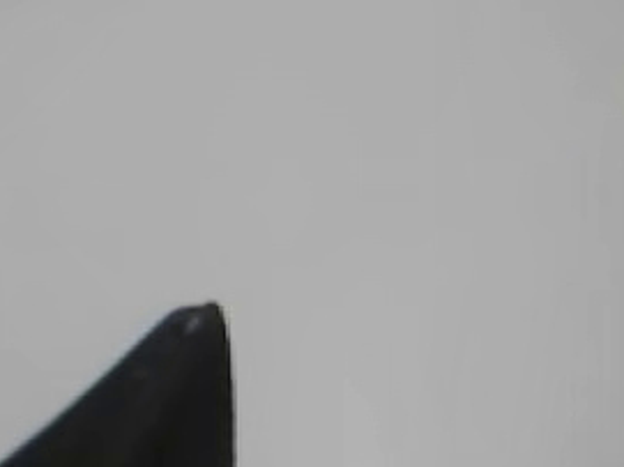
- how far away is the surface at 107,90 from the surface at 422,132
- about 119 mm
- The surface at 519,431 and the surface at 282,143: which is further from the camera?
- the surface at 282,143
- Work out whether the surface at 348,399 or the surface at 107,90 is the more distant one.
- the surface at 107,90
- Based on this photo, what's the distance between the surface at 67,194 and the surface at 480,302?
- about 148 mm
